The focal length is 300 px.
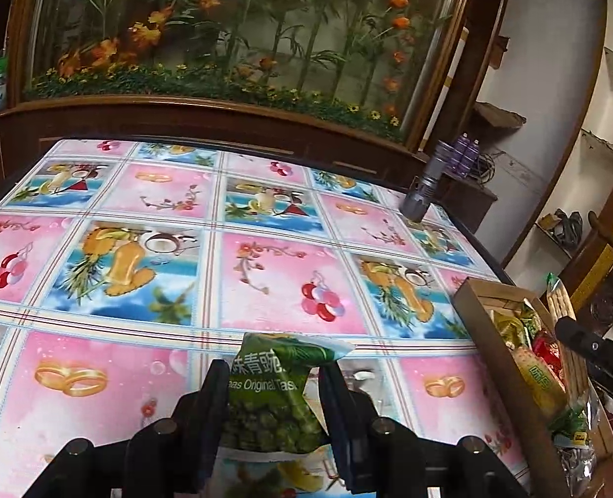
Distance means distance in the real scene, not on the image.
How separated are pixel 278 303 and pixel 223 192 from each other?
202 millimetres

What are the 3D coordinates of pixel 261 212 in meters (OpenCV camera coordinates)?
(-0.055, -0.045, 0.372)

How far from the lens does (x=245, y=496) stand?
12.0 cm

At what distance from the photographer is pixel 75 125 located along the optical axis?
848 millimetres

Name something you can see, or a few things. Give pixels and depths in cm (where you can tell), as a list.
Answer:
- fruit-print cloth [157,262]: 24.5 cm
- planted glass display [228,29]
- small green pea snack packet [277,390]: 9.1 cm
- box [509,381]: 23.4 cm

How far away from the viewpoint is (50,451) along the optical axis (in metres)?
0.093

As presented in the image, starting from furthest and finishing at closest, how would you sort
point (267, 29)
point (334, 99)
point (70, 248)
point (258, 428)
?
point (334, 99)
point (267, 29)
point (70, 248)
point (258, 428)

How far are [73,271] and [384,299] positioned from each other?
0.977 ft

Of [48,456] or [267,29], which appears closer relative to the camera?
[48,456]

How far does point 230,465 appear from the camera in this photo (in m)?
0.132

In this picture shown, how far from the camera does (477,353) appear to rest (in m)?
0.282

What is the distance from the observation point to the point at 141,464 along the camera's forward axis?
5.1 centimetres

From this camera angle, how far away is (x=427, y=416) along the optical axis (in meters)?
0.200

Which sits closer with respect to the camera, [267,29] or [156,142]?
[156,142]

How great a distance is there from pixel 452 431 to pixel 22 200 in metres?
0.521

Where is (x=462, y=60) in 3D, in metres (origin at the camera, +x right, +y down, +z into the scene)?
(0.868, -1.051, 1.262)

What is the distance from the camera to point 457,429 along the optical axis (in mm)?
196

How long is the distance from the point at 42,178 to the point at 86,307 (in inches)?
10.86
